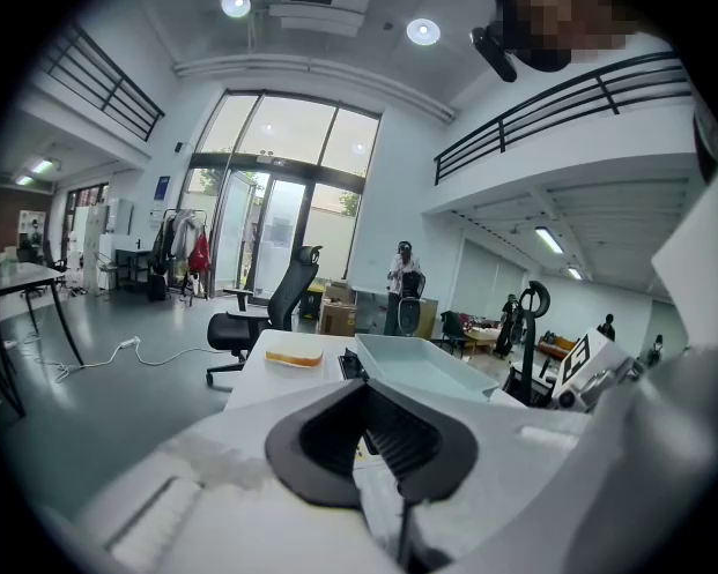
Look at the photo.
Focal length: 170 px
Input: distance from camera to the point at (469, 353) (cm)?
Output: 297.0 centimeters
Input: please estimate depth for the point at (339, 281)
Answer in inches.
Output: 109.1 inches
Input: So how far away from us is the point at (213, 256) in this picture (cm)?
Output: 256.0 centimeters
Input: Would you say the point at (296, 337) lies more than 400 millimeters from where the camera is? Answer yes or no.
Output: yes
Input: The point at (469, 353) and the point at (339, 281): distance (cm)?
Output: 288.6 centimeters
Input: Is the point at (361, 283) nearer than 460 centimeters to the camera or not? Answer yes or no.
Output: yes
